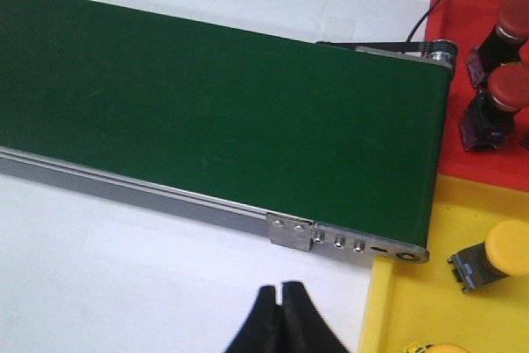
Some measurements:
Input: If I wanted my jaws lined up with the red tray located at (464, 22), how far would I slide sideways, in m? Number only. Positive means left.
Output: -0.185
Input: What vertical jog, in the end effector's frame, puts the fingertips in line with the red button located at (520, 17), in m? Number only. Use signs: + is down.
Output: -0.086
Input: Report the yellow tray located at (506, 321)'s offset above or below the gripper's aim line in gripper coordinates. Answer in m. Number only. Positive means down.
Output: 0.134
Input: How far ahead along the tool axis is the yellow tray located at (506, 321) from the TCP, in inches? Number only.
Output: 7.2
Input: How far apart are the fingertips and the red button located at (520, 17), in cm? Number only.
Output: 34.9
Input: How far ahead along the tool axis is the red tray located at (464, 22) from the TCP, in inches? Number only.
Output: 15.1
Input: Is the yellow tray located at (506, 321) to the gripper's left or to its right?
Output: right
